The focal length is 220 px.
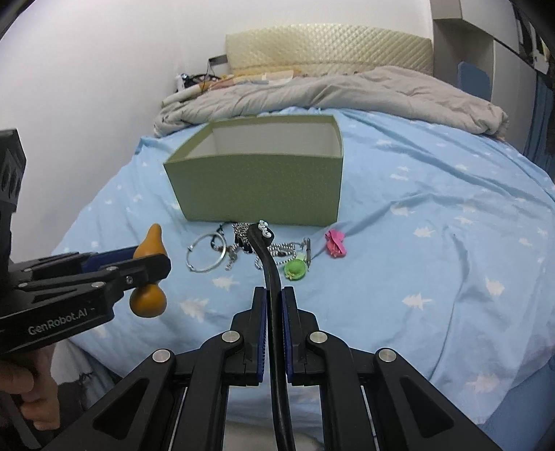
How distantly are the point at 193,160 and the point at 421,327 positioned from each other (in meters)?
0.337

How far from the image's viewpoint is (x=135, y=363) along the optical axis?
0.190m

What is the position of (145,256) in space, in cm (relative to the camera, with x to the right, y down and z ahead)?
(-9.0, 2.0, 13.3)

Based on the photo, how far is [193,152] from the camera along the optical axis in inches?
14.14

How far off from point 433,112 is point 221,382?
98.2 cm

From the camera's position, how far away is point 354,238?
0.286m

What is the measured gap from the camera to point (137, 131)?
3.900 feet

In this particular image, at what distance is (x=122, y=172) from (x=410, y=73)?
4.906 ft

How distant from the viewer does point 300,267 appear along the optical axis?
251 mm

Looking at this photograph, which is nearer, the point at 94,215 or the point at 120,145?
the point at 94,215

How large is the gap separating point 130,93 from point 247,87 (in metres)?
0.780

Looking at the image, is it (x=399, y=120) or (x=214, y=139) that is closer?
(x=214, y=139)

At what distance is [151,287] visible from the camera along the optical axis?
13.2 centimetres

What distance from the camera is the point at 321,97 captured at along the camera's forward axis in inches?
28.57

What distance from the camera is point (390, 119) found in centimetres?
63.1

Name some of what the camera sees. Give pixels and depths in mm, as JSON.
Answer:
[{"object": "thin black headband", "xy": [271, 273], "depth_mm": 130}, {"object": "pink bow", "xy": [335, 243], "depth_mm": 269}]

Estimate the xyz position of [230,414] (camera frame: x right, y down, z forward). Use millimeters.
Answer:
(-46, 191, 164)

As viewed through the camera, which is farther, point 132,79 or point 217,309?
point 132,79
